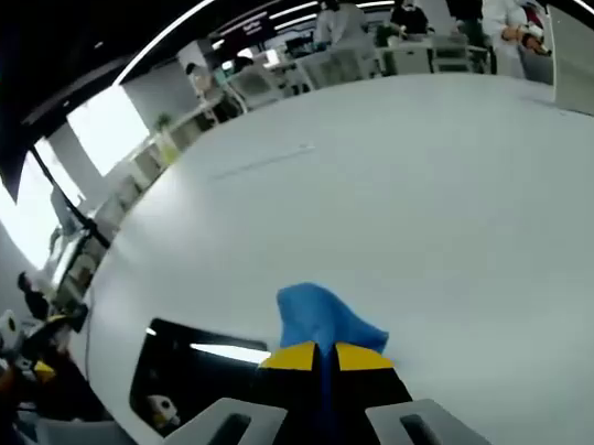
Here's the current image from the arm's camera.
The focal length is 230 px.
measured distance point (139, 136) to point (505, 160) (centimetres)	616.8
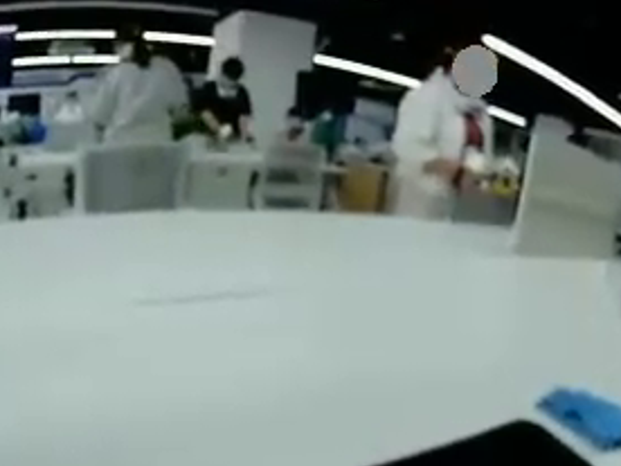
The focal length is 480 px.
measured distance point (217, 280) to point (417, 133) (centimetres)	140.7
